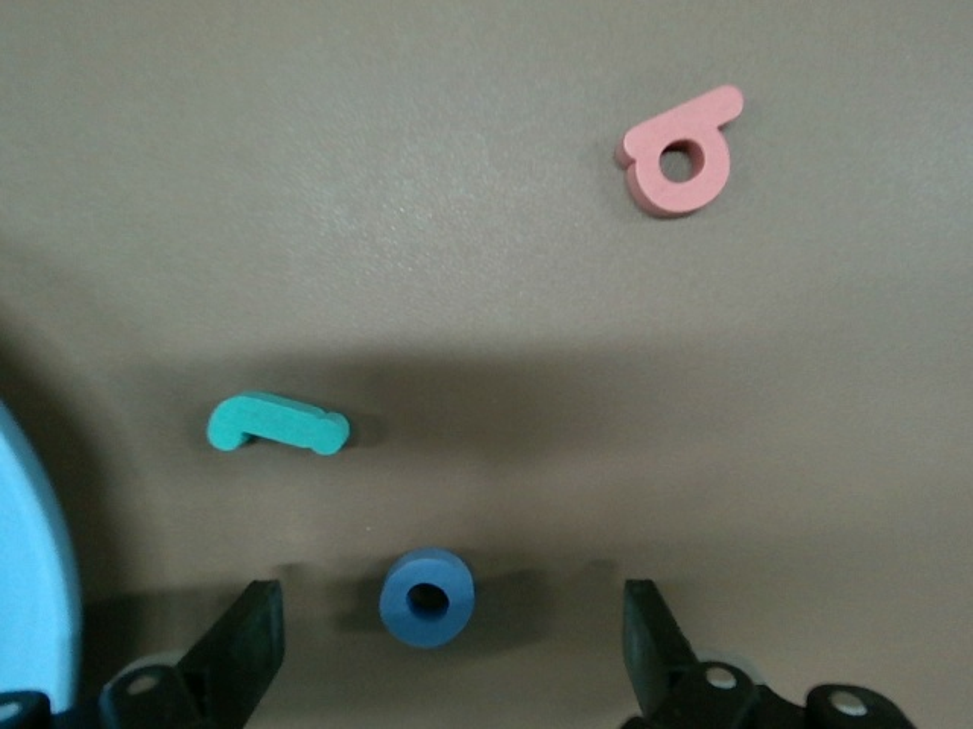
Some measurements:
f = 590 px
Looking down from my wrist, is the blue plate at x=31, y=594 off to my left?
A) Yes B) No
A) Yes
